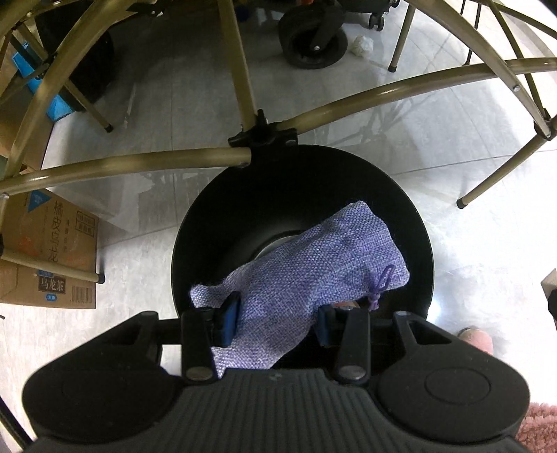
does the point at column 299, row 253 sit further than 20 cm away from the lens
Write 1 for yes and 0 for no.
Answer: 0
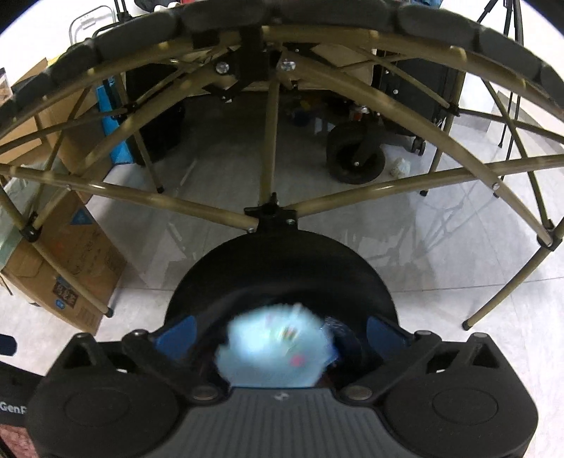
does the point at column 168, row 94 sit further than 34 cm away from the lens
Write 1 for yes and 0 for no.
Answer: 0
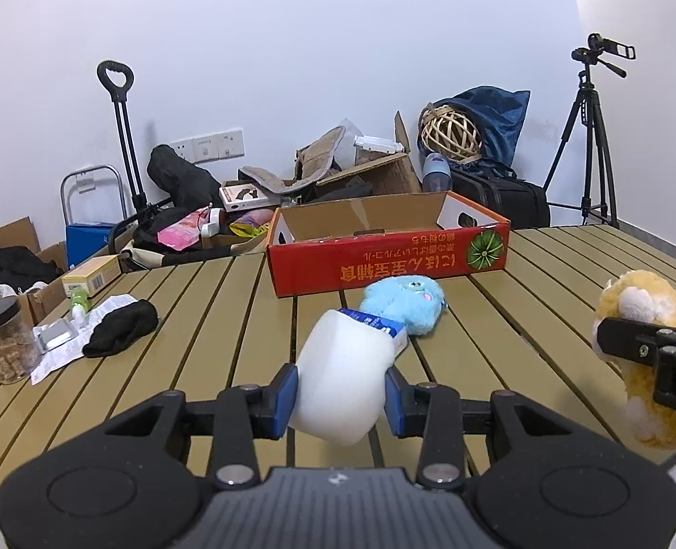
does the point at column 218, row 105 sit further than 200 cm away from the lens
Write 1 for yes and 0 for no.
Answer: 0
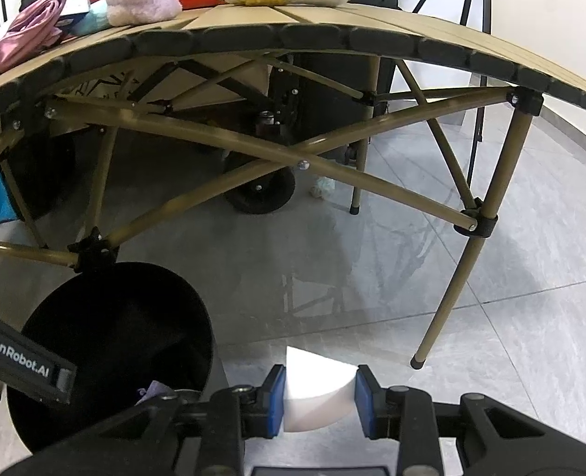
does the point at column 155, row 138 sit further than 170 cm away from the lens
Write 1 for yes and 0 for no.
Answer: 0
